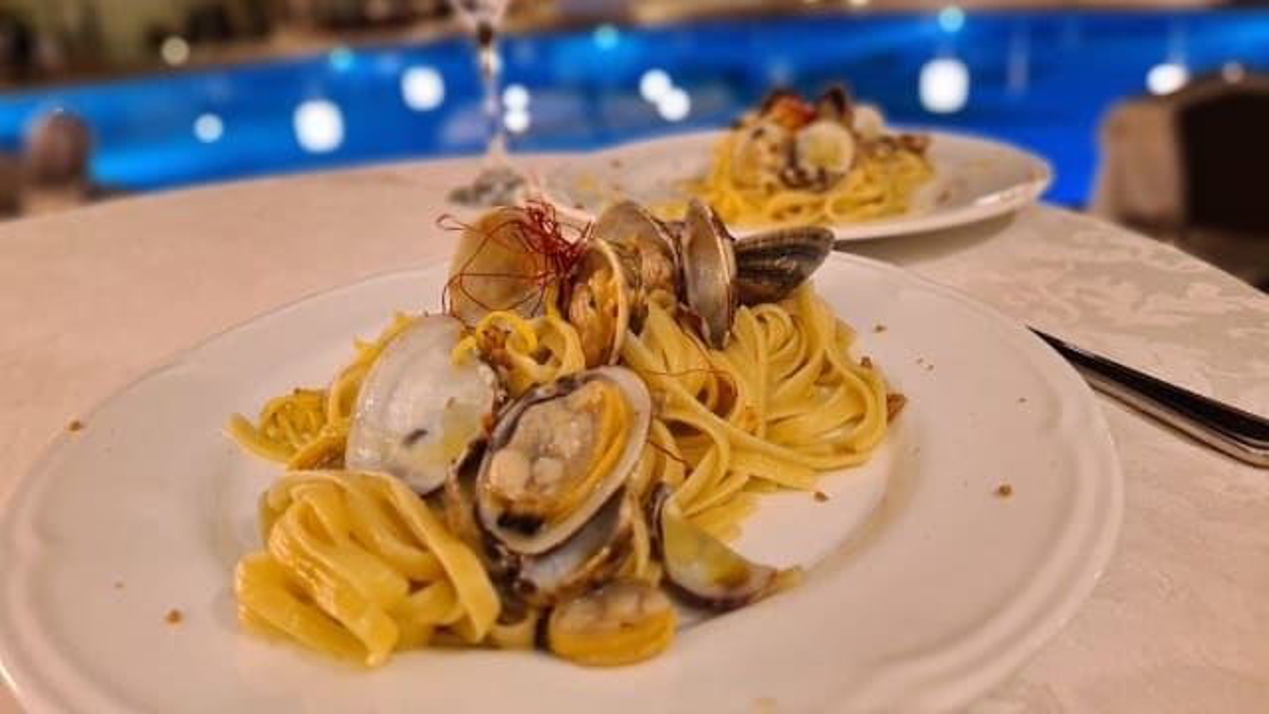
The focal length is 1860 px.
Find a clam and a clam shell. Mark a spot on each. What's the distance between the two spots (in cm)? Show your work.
Clam: at (560, 457), depth ≈ 40.7 cm
Clam shell: at (601, 488), depth ≈ 40.1 cm
Offset across the image ≈ 1.1 cm
Depth offset = 40.7 − 40.1 = 0.6 cm
Distance = √(offset across the image² + depth offset²) = √(1.1² + 0.6²) = 1.3 cm
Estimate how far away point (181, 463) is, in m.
0.463
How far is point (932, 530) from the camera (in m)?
0.406
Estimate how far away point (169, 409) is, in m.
0.487
